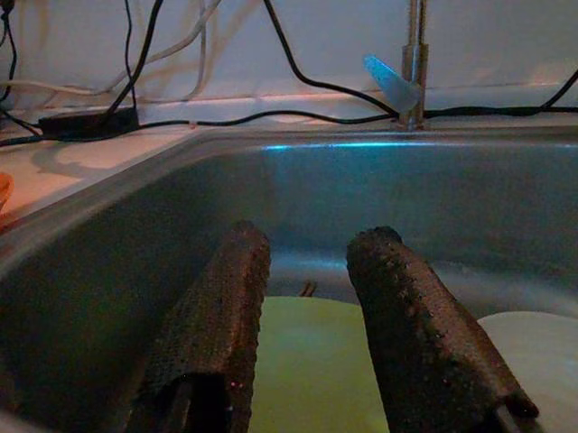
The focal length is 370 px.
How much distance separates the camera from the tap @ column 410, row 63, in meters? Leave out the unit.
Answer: 0.382
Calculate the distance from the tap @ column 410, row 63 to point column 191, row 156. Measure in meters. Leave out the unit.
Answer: 0.255
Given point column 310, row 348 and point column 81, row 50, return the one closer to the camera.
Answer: point column 310, row 348
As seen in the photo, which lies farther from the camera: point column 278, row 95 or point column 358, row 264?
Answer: point column 278, row 95
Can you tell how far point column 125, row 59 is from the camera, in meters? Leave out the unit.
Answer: 0.498
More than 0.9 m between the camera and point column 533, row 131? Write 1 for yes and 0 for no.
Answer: 0
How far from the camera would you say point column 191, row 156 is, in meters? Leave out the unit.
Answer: 0.394
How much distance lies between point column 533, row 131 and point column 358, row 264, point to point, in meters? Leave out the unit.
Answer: 0.355
